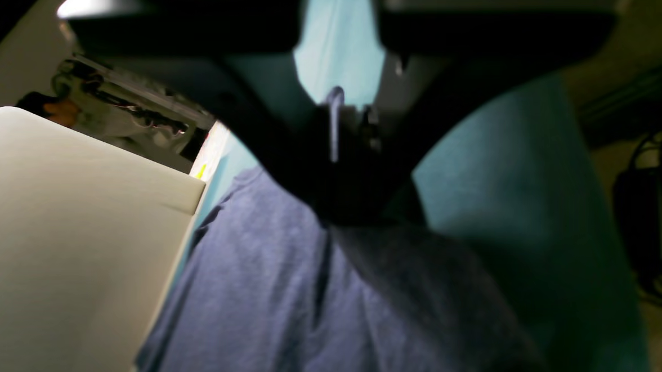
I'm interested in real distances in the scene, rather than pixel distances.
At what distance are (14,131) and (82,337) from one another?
0.436 metres

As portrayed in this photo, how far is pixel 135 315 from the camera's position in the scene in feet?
2.102

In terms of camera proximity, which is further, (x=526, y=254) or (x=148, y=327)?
(x=148, y=327)

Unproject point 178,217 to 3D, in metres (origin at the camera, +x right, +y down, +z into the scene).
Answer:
(-0.377, 0.078, 0.755)

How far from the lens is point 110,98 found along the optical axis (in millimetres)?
1614

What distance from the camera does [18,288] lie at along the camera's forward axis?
546 millimetres

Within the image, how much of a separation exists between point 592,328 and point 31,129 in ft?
2.976

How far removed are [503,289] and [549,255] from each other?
0.054ft

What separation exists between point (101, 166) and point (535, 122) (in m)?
0.832

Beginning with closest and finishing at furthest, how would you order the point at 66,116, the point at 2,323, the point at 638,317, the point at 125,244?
the point at 638,317 → the point at 2,323 → the point at 125,244 → the point at 66,116

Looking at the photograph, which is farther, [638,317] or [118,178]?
[118,178]

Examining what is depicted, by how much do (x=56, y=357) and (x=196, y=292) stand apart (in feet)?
1.308

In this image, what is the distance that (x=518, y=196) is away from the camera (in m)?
0.098

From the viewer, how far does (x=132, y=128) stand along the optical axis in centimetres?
165.7

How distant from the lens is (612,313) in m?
0.077

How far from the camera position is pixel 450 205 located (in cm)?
11.6

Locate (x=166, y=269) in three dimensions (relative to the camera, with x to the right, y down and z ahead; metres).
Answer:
(-0.375, 0.191, 0.701)

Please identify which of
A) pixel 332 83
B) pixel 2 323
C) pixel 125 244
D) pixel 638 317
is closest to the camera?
pixel 638 317

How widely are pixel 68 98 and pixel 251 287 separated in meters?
1.872

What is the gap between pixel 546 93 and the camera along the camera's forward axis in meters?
0.111

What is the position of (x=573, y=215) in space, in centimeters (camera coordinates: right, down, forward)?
(7.3, 0.9, 8.9)

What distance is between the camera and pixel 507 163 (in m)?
0.105

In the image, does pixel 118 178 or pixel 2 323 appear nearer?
pixel 2 323
